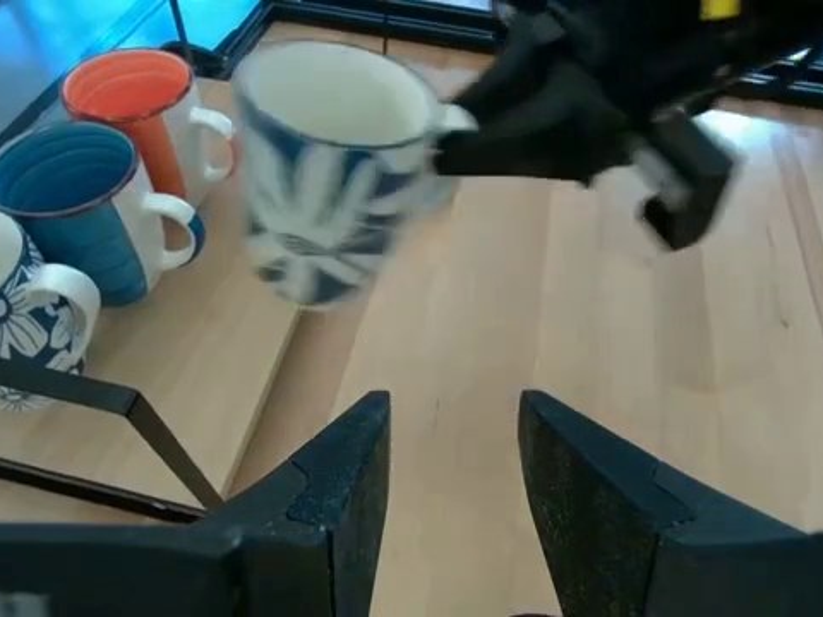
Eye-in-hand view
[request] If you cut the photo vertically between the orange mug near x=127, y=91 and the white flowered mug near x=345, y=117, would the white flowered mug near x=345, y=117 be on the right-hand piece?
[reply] yes
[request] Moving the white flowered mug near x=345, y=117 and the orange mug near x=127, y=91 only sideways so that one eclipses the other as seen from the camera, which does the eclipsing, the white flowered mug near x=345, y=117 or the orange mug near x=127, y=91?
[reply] the white flowered mug
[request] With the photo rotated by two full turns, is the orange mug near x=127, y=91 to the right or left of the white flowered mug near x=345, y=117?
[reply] left
